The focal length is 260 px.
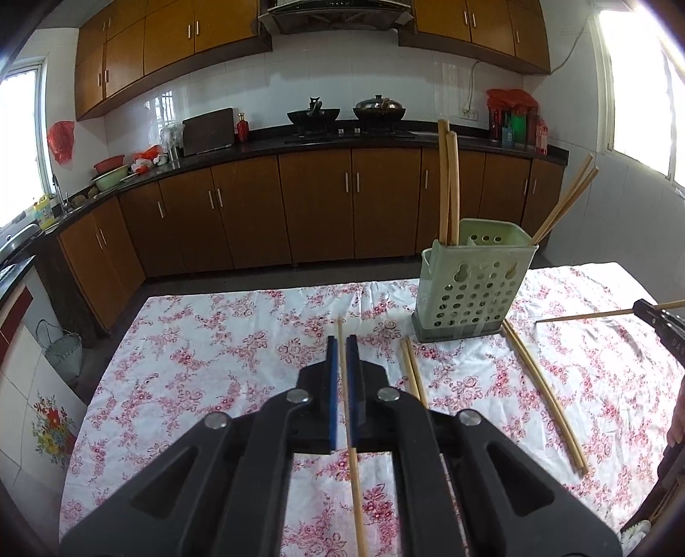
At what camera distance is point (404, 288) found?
41.5 cm

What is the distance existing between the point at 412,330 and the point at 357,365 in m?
0.26

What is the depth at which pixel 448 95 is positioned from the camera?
149.2 centimetres

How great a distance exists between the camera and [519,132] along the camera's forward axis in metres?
1.41

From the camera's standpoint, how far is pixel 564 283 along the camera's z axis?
0.40 m

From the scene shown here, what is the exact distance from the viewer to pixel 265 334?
0.34 m

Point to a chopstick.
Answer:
[351, 449]

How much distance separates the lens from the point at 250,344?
331 millimetres

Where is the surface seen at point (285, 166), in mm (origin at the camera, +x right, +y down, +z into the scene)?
(-285, -585, 1254)

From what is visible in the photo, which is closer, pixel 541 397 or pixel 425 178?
pixel 541 397

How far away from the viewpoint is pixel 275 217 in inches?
55.62

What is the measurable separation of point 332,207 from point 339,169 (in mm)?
215

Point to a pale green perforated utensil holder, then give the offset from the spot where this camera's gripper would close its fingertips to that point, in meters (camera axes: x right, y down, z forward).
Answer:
(471, 287), offset (0.146, -0.026, 0.140)

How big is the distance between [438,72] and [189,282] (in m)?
2.34

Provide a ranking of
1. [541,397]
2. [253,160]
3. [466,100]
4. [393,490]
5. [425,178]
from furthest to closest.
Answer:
[466,100], [425,178], [253,160], [541,397], [393,490]

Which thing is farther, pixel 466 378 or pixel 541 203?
pixel 541 203

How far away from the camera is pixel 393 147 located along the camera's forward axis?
4.026 feet

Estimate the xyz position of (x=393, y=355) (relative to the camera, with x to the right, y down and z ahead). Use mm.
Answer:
(64, 93, 309)

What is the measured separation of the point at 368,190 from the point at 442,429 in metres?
1.40
